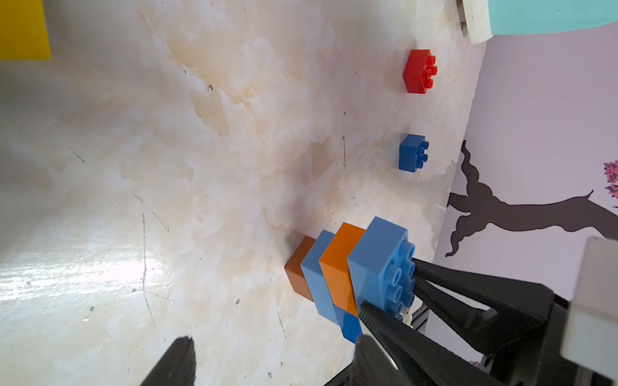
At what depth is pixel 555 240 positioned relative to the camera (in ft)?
2.242

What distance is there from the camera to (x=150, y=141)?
124mm

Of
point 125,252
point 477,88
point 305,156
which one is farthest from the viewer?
point 477,88

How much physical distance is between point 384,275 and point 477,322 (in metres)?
0.081

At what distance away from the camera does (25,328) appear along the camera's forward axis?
0.102 m

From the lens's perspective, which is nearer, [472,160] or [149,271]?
[149,271]

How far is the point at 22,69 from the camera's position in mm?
85

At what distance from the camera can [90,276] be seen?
0.117 m

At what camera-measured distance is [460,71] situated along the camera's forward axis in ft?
1.807

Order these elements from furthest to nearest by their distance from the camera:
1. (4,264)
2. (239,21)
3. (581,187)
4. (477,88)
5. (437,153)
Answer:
(477,88)
(581,187)
(437,153)
(239,21)
(4,264)

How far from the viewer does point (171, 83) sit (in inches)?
4.97

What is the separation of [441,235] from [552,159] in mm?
248

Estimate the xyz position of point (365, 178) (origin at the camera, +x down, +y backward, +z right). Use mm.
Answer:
(-14, -318, 52)

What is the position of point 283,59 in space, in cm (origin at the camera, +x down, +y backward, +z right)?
(-7.2, -18.1, -1.5)

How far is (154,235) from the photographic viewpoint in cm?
13.6

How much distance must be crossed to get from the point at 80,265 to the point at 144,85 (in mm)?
68

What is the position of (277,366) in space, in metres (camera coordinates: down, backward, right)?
(0.127, -0.258, -0.026)

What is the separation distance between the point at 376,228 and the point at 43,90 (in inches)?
6.20

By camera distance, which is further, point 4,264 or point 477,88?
point 477,88

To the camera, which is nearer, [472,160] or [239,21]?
[239,21]

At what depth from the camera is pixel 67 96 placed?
0.096 m

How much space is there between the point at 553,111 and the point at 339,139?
0.633 m

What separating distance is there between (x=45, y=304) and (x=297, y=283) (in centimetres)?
16.0
